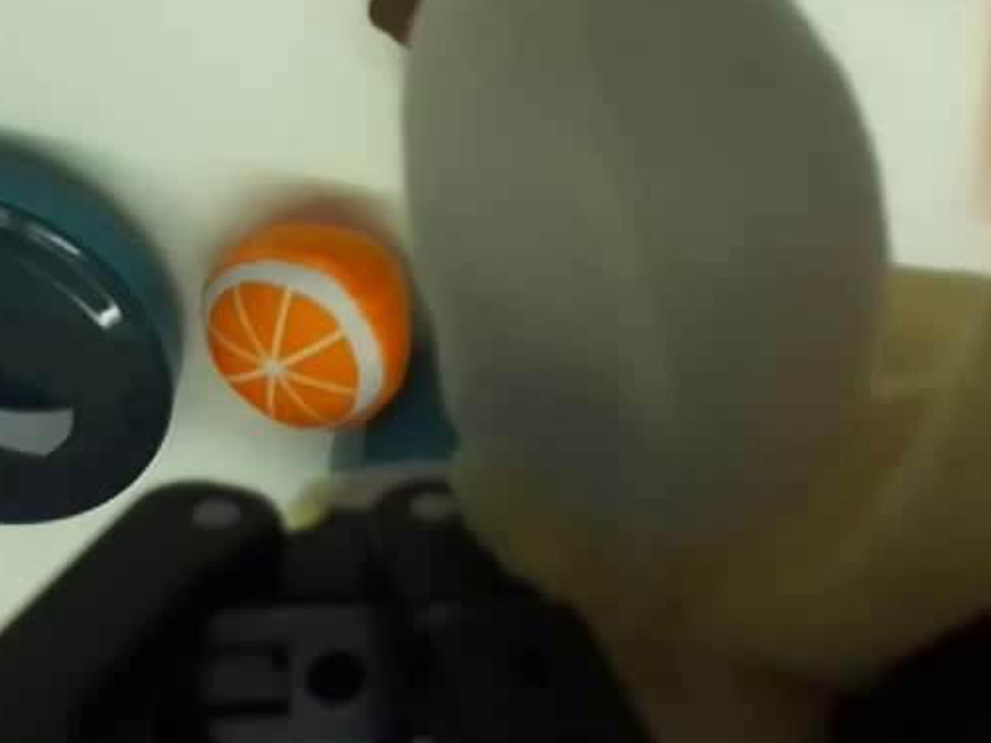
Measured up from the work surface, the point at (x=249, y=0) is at 0.0 centimetres.
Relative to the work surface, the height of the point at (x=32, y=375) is 3.4 centimetres.
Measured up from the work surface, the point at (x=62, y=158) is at 0.0 centimetres.
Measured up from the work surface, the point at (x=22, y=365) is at 3.4 centimetres.
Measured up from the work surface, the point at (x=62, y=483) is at 3.6 centimetres.
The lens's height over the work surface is 32.8 centimetres.
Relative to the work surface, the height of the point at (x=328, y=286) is 3.6 centimetres.
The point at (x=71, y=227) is 2.6 centimetres above the work surface.
